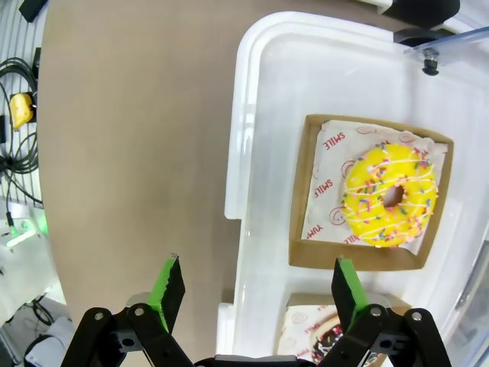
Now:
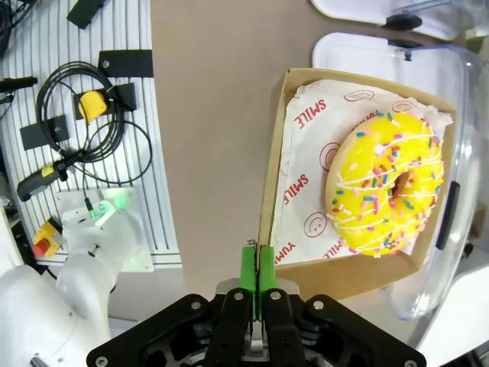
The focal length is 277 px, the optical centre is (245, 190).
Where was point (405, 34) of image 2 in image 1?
[427, 31]
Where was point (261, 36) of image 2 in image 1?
[167, 22]
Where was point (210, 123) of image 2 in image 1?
[87, 154]
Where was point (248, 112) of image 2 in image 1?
[135, 144]
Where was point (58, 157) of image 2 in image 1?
out of view
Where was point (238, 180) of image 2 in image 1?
[122, 242]
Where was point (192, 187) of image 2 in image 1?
[70, 236]
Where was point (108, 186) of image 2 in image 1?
[34, 203]
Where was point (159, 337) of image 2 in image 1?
on the gripper
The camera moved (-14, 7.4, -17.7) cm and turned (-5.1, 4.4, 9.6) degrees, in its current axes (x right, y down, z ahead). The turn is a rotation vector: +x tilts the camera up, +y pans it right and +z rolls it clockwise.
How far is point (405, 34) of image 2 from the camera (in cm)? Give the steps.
Match in image 1: (427, 31)
Lens distortion: too large to triangulate
Estimated depth ≈ 36.0 cm
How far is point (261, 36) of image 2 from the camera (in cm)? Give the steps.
Match in image 1: (167, 22)
Lens distortion: too large to triangulate
Estimated depth ≈ 37.5 cm
